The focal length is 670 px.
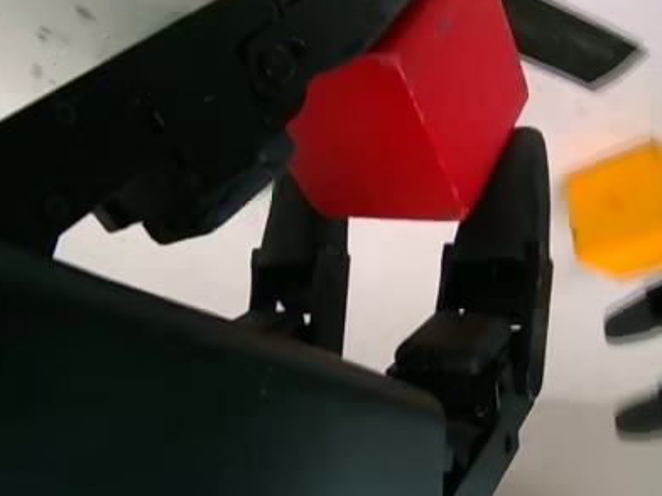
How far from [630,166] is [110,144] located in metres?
0.268

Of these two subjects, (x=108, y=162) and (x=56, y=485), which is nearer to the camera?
(x=56, y=485)

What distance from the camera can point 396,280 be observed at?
45.7cm

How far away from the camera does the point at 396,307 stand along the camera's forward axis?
509mm

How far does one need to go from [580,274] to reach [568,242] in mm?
68

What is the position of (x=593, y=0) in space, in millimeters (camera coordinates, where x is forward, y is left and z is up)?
(207, -86, 81)

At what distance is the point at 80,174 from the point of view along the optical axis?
0.076 meters

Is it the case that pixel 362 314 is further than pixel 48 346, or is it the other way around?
pixel 362 314

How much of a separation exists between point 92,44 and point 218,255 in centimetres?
19.1

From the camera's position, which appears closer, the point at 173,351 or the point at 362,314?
the point at 173,351

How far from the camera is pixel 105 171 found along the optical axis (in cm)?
7.8

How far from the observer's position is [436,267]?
433 millimetres

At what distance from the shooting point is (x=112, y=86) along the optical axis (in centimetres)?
7.8

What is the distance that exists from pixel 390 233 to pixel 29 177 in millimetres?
317

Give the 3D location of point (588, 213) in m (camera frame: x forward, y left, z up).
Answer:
(0.305, -0.122, 0.016)

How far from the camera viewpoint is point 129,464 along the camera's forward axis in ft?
0.199

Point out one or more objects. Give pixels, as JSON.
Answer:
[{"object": "block", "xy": [404, 100]}]

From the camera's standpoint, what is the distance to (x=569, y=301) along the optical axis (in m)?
0.515
